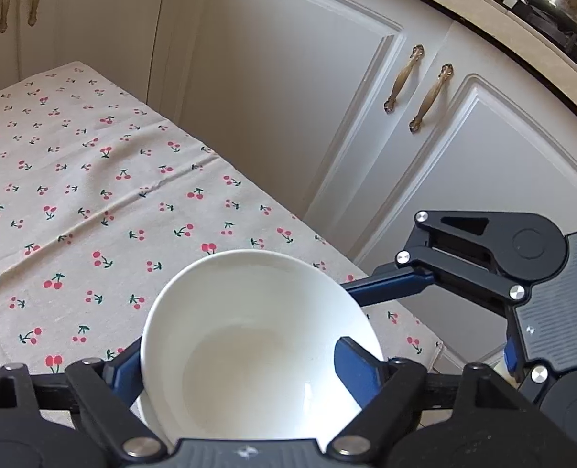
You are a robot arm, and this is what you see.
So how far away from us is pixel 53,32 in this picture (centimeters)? ~52.5 cm
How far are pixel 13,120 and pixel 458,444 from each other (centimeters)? ~46.5 cm
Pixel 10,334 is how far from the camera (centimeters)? ~18.2 cm
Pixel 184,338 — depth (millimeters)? ~138 mm
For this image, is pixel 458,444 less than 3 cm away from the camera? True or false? false
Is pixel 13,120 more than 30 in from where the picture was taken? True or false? false
